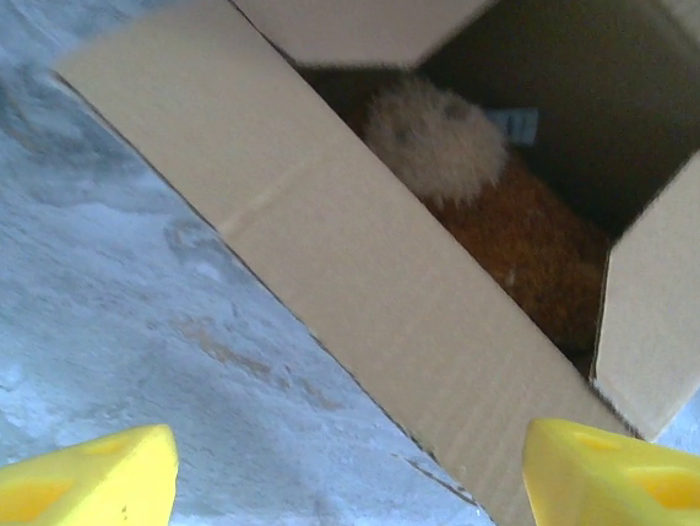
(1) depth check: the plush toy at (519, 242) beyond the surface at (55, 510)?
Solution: yes
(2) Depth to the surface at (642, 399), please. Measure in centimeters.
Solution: about 17.7 cm
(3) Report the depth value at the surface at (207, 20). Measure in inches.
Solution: about 6.2 in
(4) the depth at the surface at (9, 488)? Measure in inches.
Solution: about 2.7 in
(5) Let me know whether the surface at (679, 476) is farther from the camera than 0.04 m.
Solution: yes
